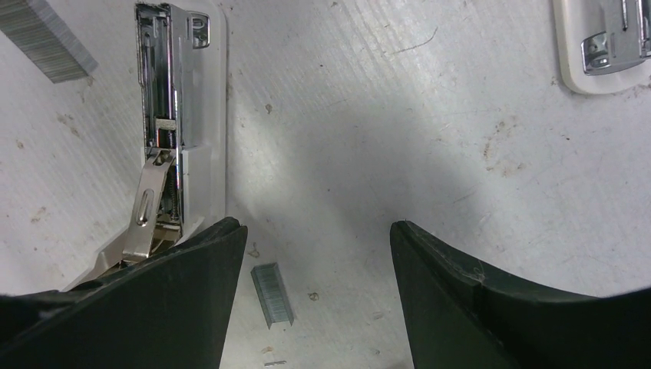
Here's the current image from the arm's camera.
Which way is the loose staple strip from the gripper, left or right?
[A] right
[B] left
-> [B]
